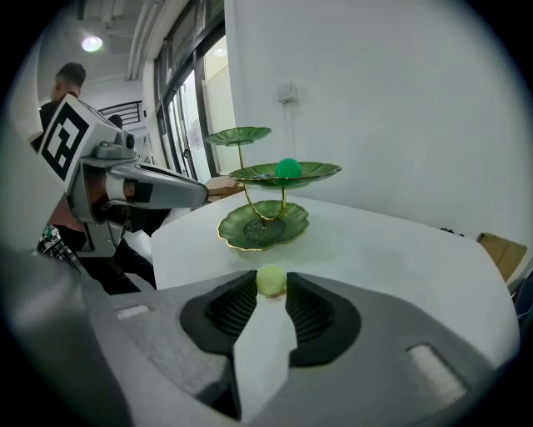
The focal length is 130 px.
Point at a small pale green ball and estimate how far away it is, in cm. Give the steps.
Location: (271, 280)
Edge pixels: (271, 264), (271, 298)
Size in the image = 298 - 264 = 34 px
Physical size ≈ 2.4 cm
Depth = focal length * physical size / size in the image = 130 * 2.4 / 34 = 9.2 cm
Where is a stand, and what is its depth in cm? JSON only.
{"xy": [263, 224], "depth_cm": 35.2}
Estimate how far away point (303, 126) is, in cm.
51.1
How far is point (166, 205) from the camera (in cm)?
10.8
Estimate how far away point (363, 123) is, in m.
0.36
